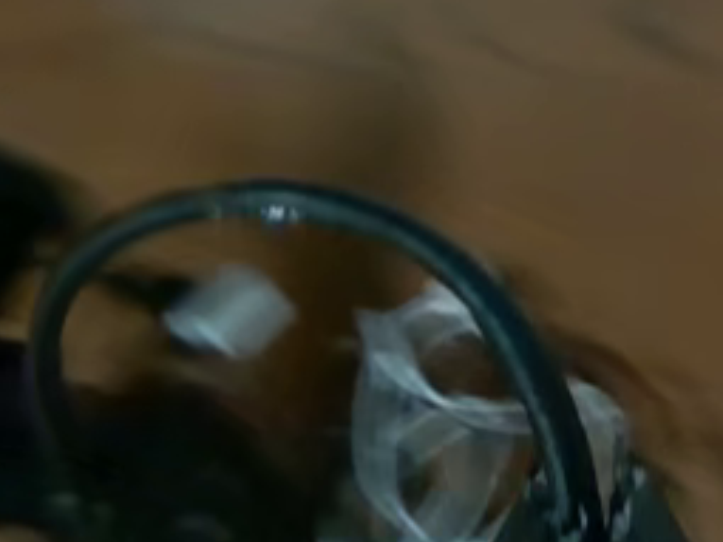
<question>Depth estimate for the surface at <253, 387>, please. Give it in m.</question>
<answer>Approximately 0.512 m</answer>
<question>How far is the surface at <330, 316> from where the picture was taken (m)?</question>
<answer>Approximately 0.497 m</answer>
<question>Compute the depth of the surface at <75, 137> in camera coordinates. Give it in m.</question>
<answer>Approximately 0.746 m</answer>
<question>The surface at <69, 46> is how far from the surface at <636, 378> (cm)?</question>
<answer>Approximately 61.0 cm</answer>
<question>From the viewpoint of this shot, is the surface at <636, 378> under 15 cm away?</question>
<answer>No</answer>
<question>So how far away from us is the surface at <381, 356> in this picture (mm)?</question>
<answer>Approximately 453 mm</answer>
